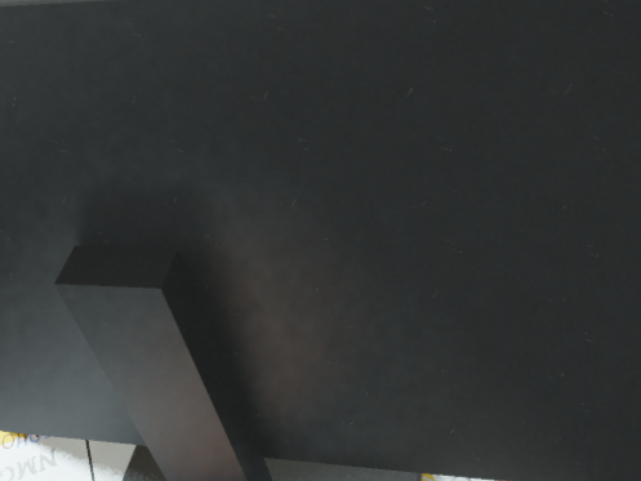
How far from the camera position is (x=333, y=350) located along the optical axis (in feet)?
1.481

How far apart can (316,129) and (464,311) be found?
118 millimetres

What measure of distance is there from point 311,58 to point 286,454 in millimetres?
290

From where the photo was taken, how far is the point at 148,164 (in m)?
0.383

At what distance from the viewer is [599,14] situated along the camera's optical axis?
0.953 feet

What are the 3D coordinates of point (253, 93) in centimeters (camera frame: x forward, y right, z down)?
(34.3, -2.6, -5.7)

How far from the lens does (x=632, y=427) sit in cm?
44.5

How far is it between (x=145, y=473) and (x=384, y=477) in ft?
0.588

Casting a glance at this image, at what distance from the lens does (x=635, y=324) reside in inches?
15.38

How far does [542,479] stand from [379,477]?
0.490 ft

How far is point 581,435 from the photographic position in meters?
0.459

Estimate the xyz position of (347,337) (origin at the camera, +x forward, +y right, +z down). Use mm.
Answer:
(441, 13, 48)

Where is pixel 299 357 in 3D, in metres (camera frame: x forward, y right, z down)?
(0.462, -0.011, 0.061)

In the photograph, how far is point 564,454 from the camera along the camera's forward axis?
475 mm

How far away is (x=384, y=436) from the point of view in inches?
19.68

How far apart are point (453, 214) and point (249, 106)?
0.309ft

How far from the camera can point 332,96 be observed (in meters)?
0.336
